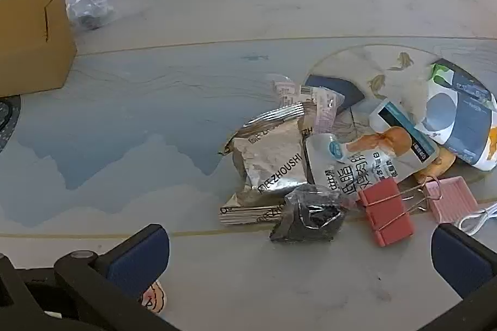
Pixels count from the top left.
To find the small black packet near [311, 215] in the image after spotting the pink card near [455, 201], should I look left or right? Answer: left
Claim one: the silver snack packet near [270, 157] sits left of the pink binder clip near [384, 209]. Claim two: the silver snack packet near [270, 157] sits right of the pink binder clip near [384, 209]. Which claim is true, the first claim or the second claim? Answer: the first claim
Nudge the pink card near [455, 201] a little leftward in the picture: are the small black packet near [311, 215] and the pink card near [455, 201] then further apart or closer together? Answer: closer together
If someone said the pink binder clip near [384, 209] is to the right of the silver snack packet near [270, 157] in this photo, would they be wrong? Answer: no
Say the brown cardboard box near [19, 48] is blown leftward. Does it drift toward the edge or the middle of the image? Answer: the edge
